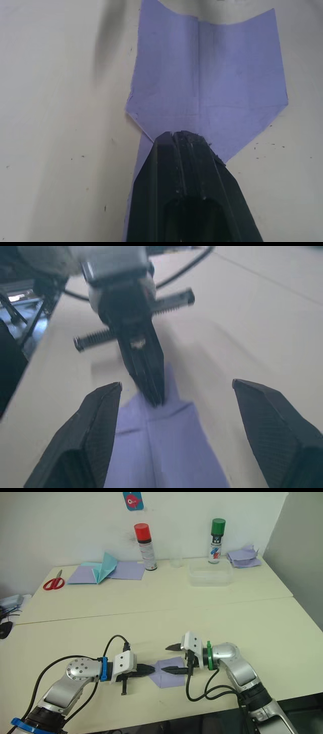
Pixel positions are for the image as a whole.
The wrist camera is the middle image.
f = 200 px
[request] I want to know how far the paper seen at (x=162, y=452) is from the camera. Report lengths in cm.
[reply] 13.7
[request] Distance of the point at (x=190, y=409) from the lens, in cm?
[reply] 16.2
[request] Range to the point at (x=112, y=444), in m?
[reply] 0.086
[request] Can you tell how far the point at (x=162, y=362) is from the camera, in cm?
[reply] 16.2
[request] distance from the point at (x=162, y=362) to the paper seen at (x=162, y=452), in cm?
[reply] 6.8
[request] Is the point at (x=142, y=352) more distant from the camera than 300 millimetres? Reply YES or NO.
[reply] NO.
